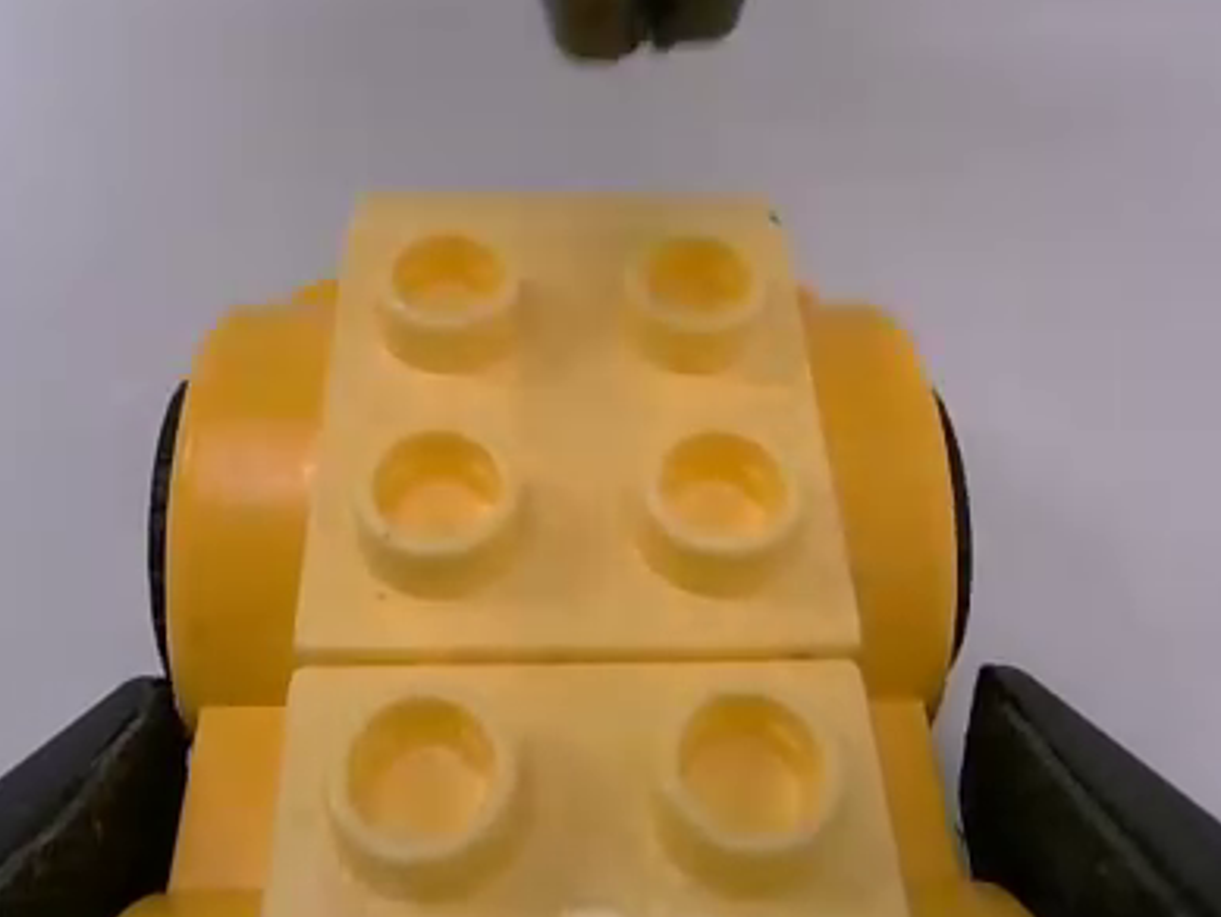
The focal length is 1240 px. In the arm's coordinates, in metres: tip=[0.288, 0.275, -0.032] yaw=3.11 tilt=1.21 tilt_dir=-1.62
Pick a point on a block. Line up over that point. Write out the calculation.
Block: pixel (619, 846)
Going straight down, the gripper lands at: (580, 745)
Error right in the picture ~ 0.001 m
Error up in the picture ~ -0.017 m
Picture right, in the arm's axes = (cos(yaw), sin(yaw)) = (cos(3.11), sin(3.11)) = (-1.000, 0.032)
Picture up, in the arm's axes = (-sin(yaw), cos(yaw)) = (-0.032, -1.000)
Move = error right * picture right + error up * picture up = 0.001 * (-1.000, 0.032) + (-0.017) * (-0.032, -1.000) = (0.000, 0.017) m
Target = tip + move = (0.288, 0.275) + (0.000, 0.017) = (0.288, 0.292) m
Length of the move = sqrt(0.000**2 + 0.017**2) = 0.017 m
Lined up before the move (within 0.02 m)? 0.017 < 0.02, so yes
